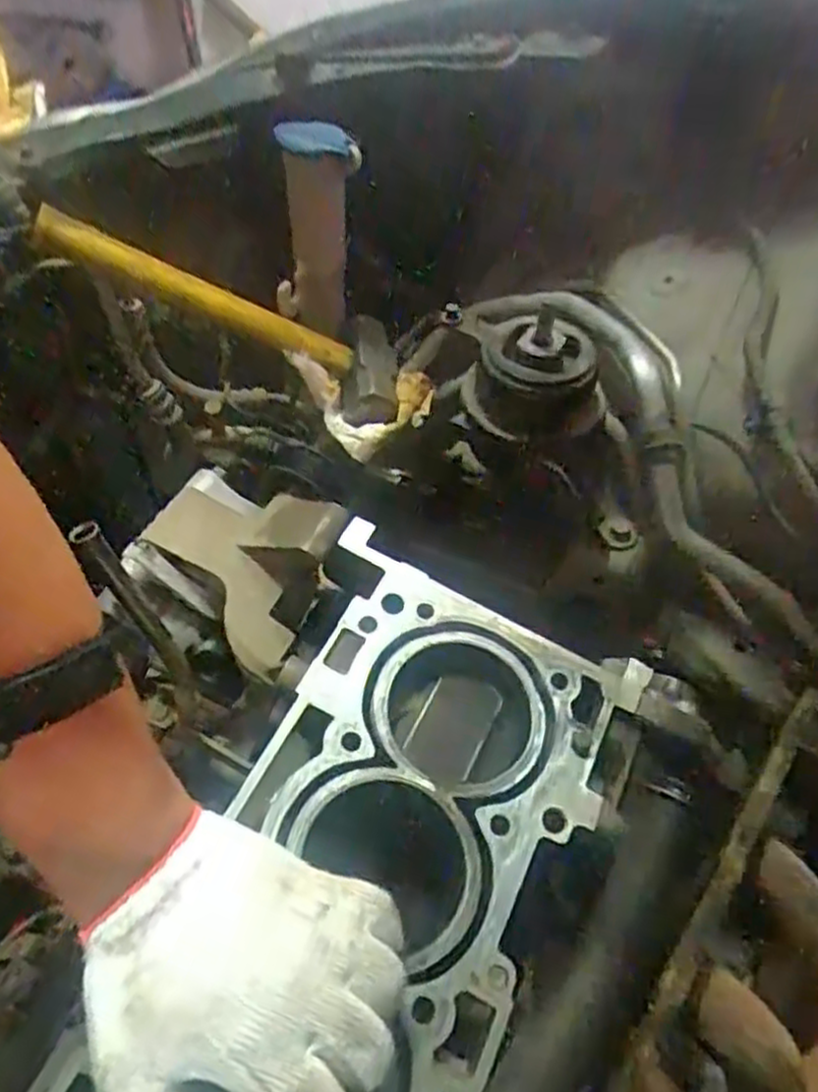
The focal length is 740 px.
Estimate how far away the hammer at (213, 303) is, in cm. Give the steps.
Edge pixels: (34, 225), (347, 372)
Real size across the view ≈ 25.4 cm
Size in the image = √((347 - 34)² + (372 - 225)²) = 346 px
Depth = focal length · real size / size in the image = 740 · 25.4 / 346 = 54.3 cm
